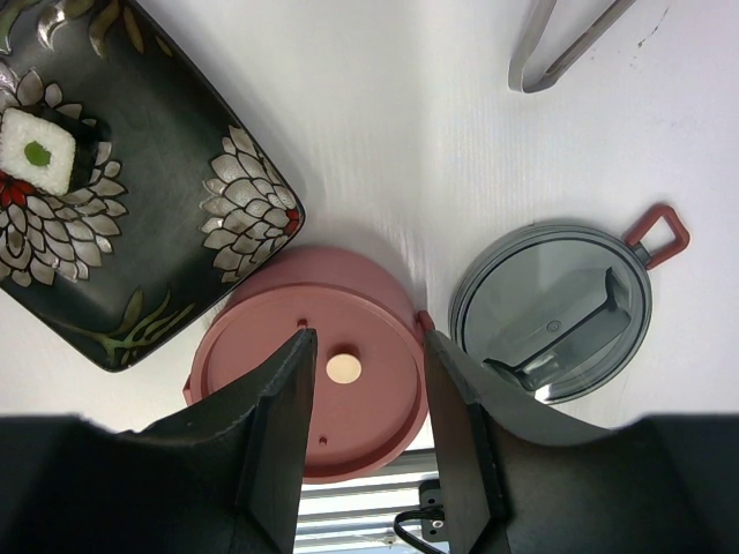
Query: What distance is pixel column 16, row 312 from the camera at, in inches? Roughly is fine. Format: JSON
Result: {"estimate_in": 13}
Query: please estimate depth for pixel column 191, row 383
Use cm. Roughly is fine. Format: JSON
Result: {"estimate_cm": 27}
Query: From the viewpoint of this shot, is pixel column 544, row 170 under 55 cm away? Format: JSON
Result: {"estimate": true}
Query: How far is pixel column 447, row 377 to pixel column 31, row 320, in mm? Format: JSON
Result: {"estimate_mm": 347}
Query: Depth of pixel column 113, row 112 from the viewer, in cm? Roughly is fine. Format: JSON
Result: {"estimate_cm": 26}
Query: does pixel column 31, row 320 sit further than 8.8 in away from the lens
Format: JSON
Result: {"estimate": true}
